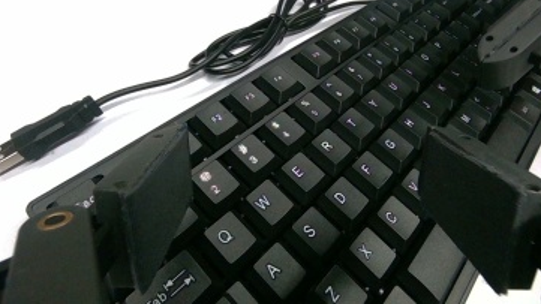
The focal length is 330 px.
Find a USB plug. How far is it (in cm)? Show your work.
Position in the image: (39, 135)
Opposite edges: (35, 122), (49, 151)
Size in pixels = √((49 − 35)² + (151 − 122)²) = 32 px
True size ≈ 1.3 cm
Distance from the camera = focal length × true size ÷ size in pixels = 330 × 1.3 ÷ 32 = 13.4 cm
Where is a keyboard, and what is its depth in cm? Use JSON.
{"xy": [309, 229], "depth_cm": 11.7}
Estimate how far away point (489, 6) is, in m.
0.243
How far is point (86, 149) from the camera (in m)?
0.143
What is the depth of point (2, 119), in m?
0.145
